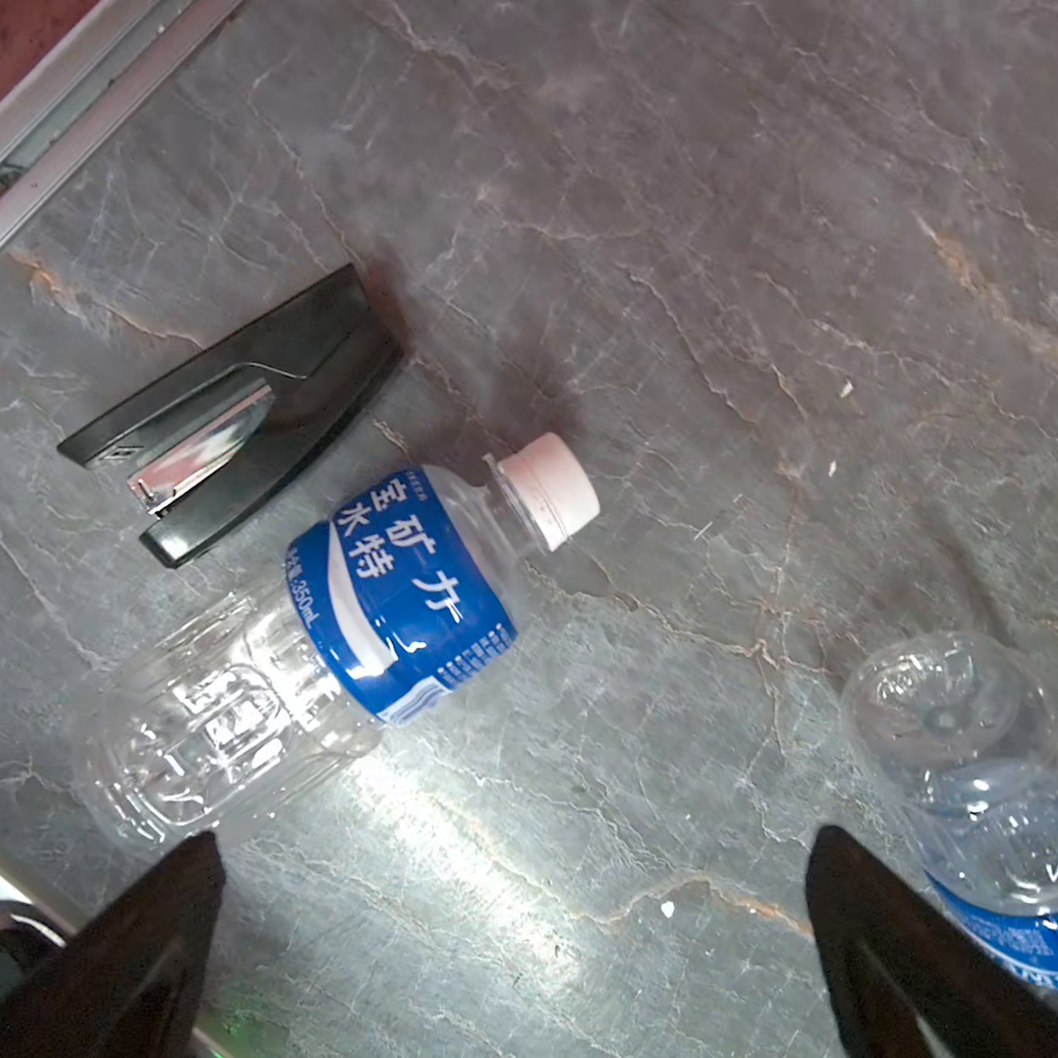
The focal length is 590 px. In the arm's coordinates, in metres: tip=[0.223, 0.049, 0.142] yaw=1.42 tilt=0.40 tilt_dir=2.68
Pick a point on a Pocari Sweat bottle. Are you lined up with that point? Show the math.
Pocari Sweat bottle: pixel (329, 651)
Spot straight below the gripper: (478, 684)
Error right in the image ≈ -0.040 m
Error up in the image ≈ 0.014 m
Image right, in the arm's axes = (cos(yaw), sin(yaw)) = (cos(1.42), sin(1.42)) = (0.150, 0.989)
Image up, in the arm's axes = (-sin(yaw), cos(yaw)) = (-0.989, 0.150)
Move = error right × image right + error up × image up = -0.040 × (0.150, 0.989) + 0.014 × (-0.989, 0.150) = (-0.020, -0.037) m
Target = tip + move = (0.223, 0.049) + (-0.020, -0.037) = (0.203, 0.012) m
Length of the move = √((-0.020)² + (-0.037)²) = 0.042 m
Lined up (within 0.02 m)? 0.042 ≥ 0.02, so no
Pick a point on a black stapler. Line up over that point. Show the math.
Black stapler: pixel (234, 420)
Spot straight below the gripper: (478, 684)
Error right in the image ≈ -0.073 m
Error up in the image ≈ 0.072 m
Image right, in the arm's axes = (cos(yaw), sin(yaw)) = (cos(1.42), sin(1.42)) = (0.150, 0.989)
Image up, in the arm's axes = (-sin(yaw), cos(yaw)) = (-0.989, 0.150)
Move = error right × image right + error up × image up = -0.073 × (0.150, 0.989) + 0.072 × (-0.989, 0.150) = (-0.082, -0.061) m
Target = tip + move = (0.223, 0.049) + (-0.082, -0.061) = (0.141, -0.012) m
Length of the move = √((-0.082)² + (-0.061)²) = 0.102 m
Lined up before moving (within 0.02 m)? 0.102 ≥ 0.02, so no
